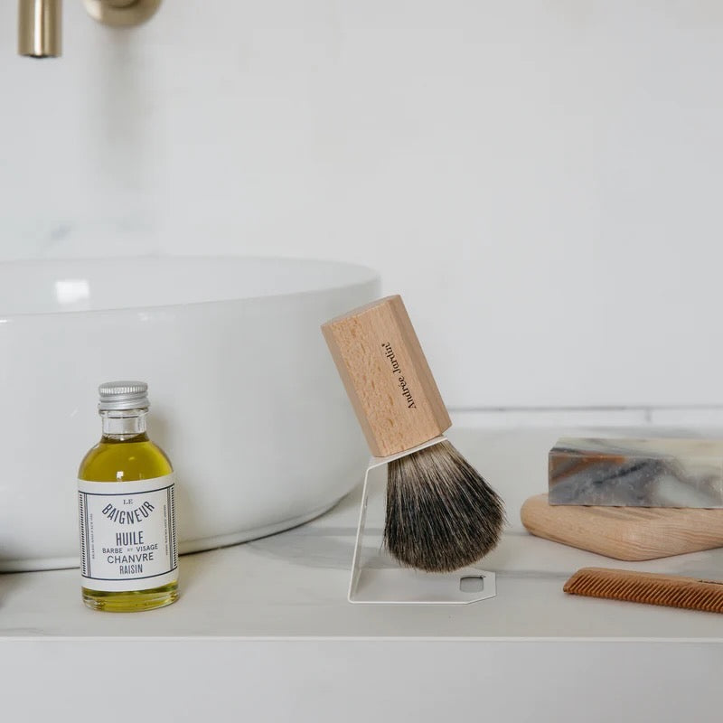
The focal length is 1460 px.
Q1. If I'm looking through this camera, how far away is the badger bristle seen at (439, 511), in meters? No need to be exact.
A1. 0.60 metres

Q2. Distance of the shaving brush seen at (406, 423) from the lens, in meters? No need to be exact.
A2. 0.60 metres

Q3. what depth is the silver bottle cap seen at (123, 396) at
(Unit: meters) No need to be exact.
A3. 0.59 metres

Q4. Say the depth of the wooden brush handle seen at (387, 377). (Unit: meters) No need to be exact.
A4. 0.60 metres

Q5. How far back from the lens is the white metal brush stand seen at (398, 577), in meters? No need to be exact.
A5. 0.64 metres

Q6. how far away is the spot at pixel (122, 412) from the camera in this shot
(Unit: meters) No need to be exact.
A6. 0.60 metres

Q7. What's the camera's distance to the spot at pixel (267, 387), in meters? No need to be exact.
A7. 0.67 metres

